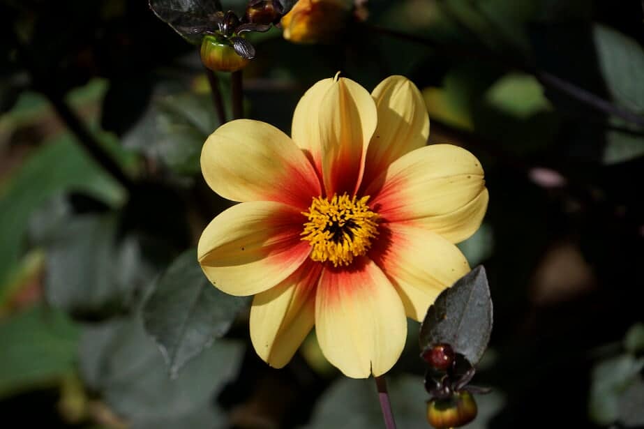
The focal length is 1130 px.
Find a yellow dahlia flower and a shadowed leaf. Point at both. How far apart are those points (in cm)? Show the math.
Yellow dahlia flower: at (340, 222), depth: about 32.0 cm
Shadowed leaf: at (188, 312), depth: about 34.9 cm
Offset across the image: about 5.4 cm
Depth offset = 34.9 - 32.0 = 2.9 cm
Distance = sqrt(offset across the image^2 + depth offset^2) = sqrt(5.4^2 + 2.9^2) = 6.1 cm
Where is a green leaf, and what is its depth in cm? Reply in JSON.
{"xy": [148, 374], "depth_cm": 48.3}
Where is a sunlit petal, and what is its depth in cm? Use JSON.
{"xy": [258, 165], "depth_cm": 31.2}
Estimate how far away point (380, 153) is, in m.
0.327
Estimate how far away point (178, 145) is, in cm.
38.1
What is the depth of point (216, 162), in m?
0.308
